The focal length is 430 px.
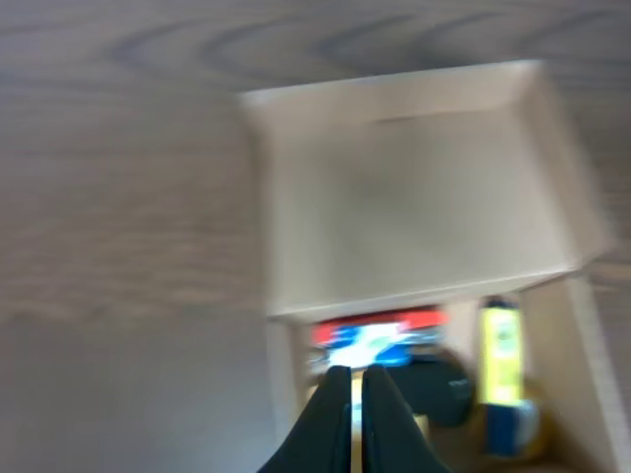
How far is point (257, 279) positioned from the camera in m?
0.36

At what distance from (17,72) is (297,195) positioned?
332mm

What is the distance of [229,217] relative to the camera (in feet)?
1.25

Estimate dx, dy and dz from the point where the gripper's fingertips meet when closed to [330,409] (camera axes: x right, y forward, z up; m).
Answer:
(-0.005, -0.023, 0.005)

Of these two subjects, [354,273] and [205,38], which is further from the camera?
[205,38]

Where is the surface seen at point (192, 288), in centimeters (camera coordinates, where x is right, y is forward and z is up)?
(-10.1, 36.6, -4.3)

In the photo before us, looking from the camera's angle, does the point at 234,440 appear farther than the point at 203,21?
No

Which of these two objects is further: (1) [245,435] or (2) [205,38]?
(2) [205,38]

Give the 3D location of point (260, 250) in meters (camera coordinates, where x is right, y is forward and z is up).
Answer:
(-0.045, 0.371, -0.012)

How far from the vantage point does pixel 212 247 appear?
374 millimetres

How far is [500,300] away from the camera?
34.1 cm

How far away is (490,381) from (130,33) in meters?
0.45

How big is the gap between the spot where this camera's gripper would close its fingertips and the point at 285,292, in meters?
0.17

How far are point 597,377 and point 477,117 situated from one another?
0.18 m

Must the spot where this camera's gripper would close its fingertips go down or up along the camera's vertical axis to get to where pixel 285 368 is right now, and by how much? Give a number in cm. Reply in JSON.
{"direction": "down", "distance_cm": 4.9}

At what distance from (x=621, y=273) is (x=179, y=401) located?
38.4 cm

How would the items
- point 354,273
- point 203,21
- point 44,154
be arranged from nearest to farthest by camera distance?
point 354,273 < point 44,154 < point 203,21

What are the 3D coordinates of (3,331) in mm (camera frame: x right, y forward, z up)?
(-252, 367, -77)

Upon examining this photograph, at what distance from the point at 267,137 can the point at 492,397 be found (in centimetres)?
24.4

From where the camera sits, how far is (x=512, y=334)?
1.046 feet

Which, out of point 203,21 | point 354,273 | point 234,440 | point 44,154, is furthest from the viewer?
point 203,21

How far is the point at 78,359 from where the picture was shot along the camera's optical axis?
0.36 meters

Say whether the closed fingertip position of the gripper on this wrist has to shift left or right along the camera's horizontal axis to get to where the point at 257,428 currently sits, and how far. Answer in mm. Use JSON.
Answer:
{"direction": "left", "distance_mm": 53}

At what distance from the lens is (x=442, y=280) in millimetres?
259

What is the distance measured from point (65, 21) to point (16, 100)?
0.304 feet

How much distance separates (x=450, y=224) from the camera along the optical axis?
0.27m

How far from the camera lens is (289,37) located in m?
0.42
